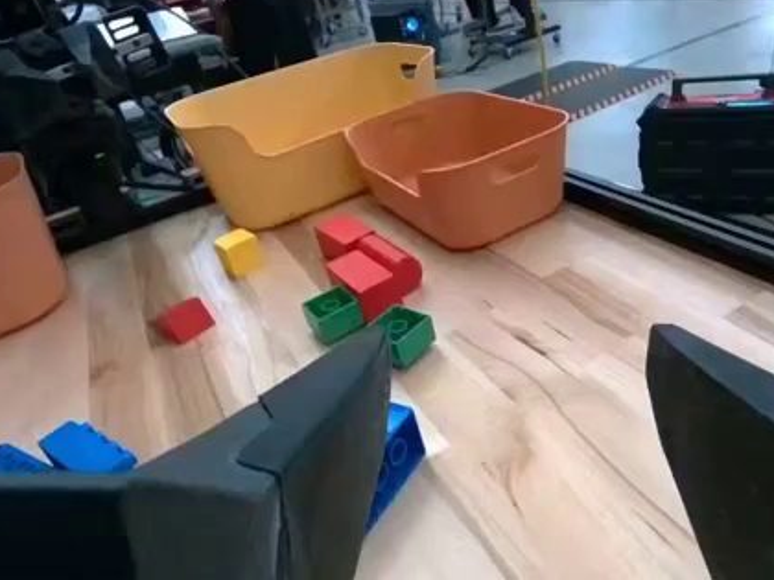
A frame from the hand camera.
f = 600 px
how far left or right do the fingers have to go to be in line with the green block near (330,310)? 10.2 centimeters to the left
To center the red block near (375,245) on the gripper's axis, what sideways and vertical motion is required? 8.0 centimeters to the left / 10.4 centimeters down
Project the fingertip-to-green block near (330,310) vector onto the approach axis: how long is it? 27.6 centimeters
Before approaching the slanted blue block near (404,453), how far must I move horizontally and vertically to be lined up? 3.9 centimeters to the left / 14.1 centimeters down
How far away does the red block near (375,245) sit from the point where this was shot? 46.7 centimeters
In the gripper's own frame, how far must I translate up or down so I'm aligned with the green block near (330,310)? 12.8 centimeters down
